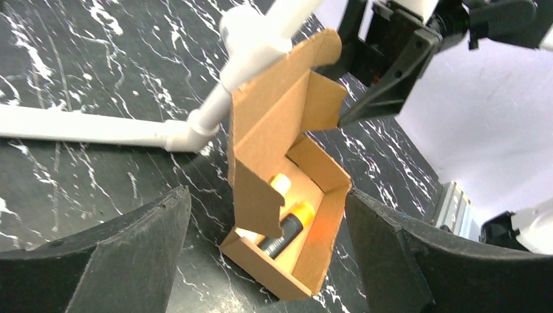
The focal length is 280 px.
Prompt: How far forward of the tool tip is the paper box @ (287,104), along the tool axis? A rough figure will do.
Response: 14 cm in the pointing direction.

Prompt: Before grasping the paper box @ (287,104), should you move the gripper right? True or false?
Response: true

